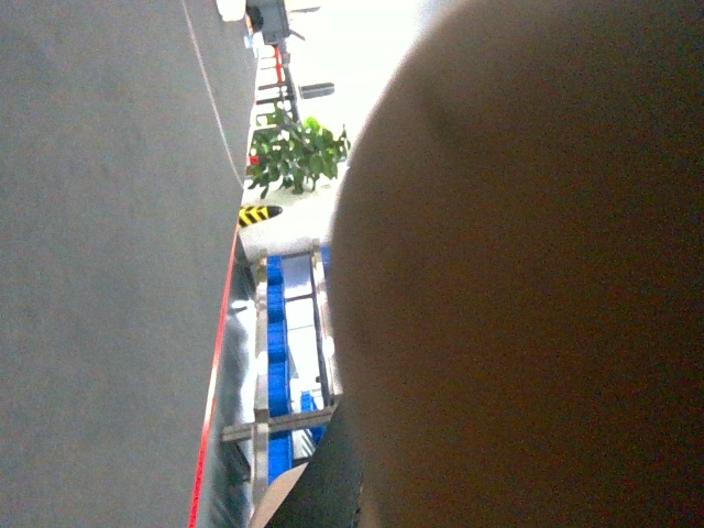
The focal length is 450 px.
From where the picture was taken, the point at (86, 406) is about 37.5 centimetres away.
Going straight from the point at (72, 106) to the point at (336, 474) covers 50.8 centimetres.
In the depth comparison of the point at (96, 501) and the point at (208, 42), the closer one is the point at (96, 501).
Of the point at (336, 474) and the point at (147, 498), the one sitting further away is the point at (147, 498).
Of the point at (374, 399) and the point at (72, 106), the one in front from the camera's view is the point at (374, 399).
